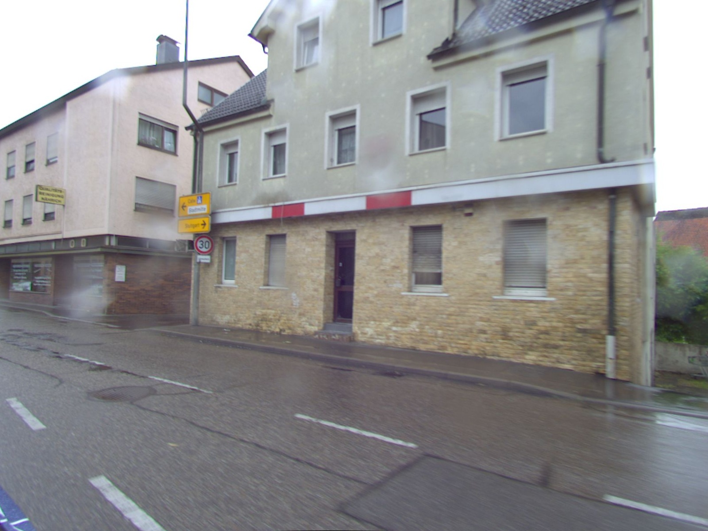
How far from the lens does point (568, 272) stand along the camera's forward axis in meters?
8.21

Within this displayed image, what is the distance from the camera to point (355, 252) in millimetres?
11215

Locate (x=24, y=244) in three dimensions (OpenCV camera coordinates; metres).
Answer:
(-17.15, -1.08, 22.16)

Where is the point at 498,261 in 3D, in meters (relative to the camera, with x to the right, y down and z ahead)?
(2.86, -0.07, 8.93)

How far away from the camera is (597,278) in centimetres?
796

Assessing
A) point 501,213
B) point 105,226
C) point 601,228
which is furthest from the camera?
point 105,226

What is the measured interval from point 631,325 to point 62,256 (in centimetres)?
2160

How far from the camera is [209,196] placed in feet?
43.2

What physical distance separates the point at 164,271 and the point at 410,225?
44.6 ft

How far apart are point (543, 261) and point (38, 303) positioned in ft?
76.4

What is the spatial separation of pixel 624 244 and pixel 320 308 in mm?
6700

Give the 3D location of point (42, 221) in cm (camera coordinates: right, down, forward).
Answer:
(-1552, -215, 2126)

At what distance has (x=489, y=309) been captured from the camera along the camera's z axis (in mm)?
8971

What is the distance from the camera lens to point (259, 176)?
12.7 m

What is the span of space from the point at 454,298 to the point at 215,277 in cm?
780

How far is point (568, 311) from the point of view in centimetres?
819

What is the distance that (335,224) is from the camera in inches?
443

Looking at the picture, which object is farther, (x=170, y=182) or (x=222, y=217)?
(x=170, y=182)

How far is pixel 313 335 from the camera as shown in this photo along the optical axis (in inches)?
448

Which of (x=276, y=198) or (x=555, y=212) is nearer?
(x=555, y=212)

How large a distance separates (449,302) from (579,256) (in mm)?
2572

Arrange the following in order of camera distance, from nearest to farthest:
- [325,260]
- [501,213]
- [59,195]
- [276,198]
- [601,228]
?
[601,228] < [501,213] < [325,260] < [276,198] < [59,195]
